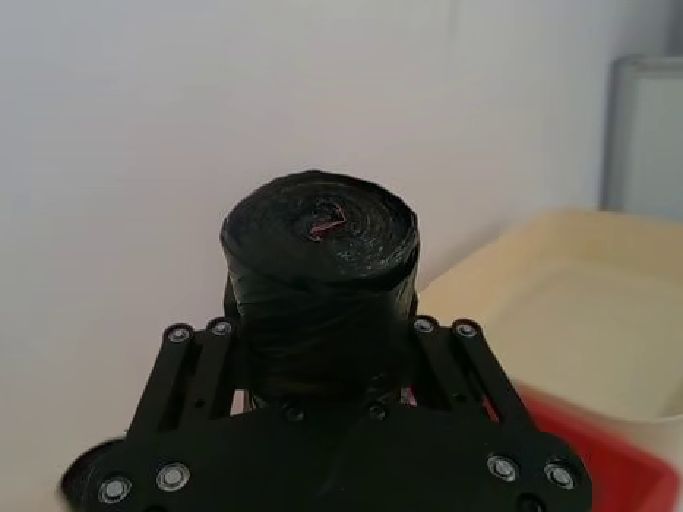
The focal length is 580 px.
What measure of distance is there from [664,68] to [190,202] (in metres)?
0.796

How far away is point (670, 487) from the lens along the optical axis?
332 millimetres

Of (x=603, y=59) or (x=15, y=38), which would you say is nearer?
(x=15, y=38)

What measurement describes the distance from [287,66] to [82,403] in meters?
0.260

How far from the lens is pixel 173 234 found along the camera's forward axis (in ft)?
1.214

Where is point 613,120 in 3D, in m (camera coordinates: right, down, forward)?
(0.407, -0.203, 0.866)

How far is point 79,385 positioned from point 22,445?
45 mm

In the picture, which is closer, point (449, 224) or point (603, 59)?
point (449, 224)

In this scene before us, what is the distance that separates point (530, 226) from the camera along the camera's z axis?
2.236 ft

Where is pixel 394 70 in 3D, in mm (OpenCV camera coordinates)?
(45, -158, 483)

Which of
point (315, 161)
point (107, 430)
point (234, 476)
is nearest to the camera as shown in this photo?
point (234, 476)

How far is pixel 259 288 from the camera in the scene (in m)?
0.142

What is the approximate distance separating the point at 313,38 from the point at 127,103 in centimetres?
15.1

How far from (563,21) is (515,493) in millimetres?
687

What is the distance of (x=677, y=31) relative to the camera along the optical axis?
0.960m

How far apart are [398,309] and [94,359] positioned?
0.891 feet

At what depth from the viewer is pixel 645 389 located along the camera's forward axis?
0.523 m

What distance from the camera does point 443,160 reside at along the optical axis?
57.5 cm

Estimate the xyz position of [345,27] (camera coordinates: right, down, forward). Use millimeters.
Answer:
(3, -174, 426)

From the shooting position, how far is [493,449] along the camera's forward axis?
124mm

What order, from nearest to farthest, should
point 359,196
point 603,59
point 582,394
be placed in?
point 359,196
point 582,394
point 603,59

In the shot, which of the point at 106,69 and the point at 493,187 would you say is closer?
the point at 106,69

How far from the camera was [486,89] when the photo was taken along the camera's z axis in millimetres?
596
